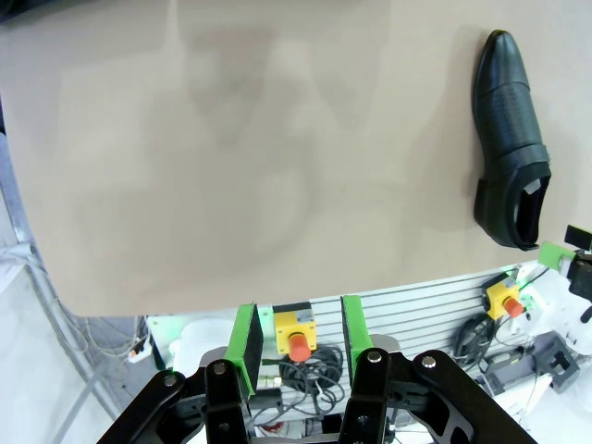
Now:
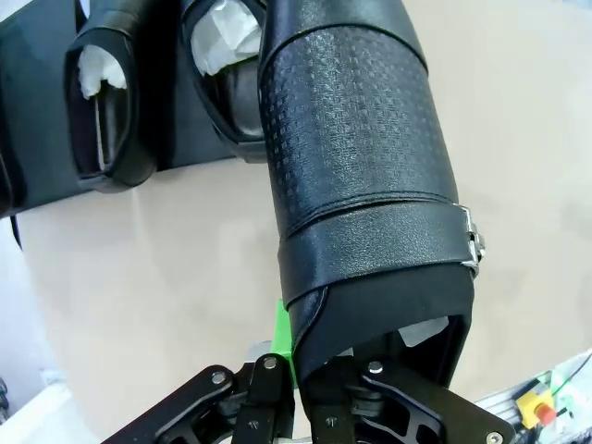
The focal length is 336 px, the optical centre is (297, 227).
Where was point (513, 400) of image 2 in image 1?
[483, 288]
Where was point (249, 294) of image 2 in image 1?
[291, 124]
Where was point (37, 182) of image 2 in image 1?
out of view
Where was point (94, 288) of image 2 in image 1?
[93, 113]
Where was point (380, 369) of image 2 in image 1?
on the gripper
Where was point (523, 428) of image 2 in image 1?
[486, 319]
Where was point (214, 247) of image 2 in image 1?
[261, 66]
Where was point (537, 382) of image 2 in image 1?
[506, 276]
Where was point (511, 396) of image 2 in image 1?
[482, 284]
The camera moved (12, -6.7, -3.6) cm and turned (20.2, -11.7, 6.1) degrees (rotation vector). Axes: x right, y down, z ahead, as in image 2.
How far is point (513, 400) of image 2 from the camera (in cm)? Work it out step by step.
Match in image 1: (483, 288)
Lens distortion: too large to triangulate
Depth by eye ≈ 55.1 cm
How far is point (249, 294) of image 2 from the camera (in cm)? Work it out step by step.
Match in image 1: (291, 124)
Lens distortion: small
With the camera's turn undone = (291, 124) rotated by (-20.2, 11.7, -6.1) degrees = (355, 243)
Parallax in x = 355 - 249 = 106 px
Pixels from centre = 355 - 297 = 58 px
Depth = (focal length · move right - pixels from centre · move ahead) / parallax = (336 · 12 - 58 · (-3.6)) / 106 = (4032 - (-208.8)) / 106 = 4240.8 / 106 = 40.0 cm
